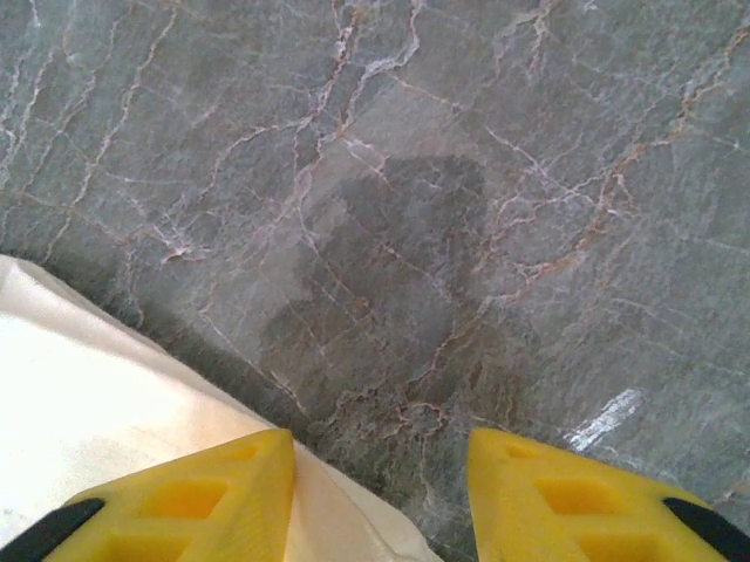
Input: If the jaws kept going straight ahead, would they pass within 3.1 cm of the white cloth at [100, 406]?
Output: no
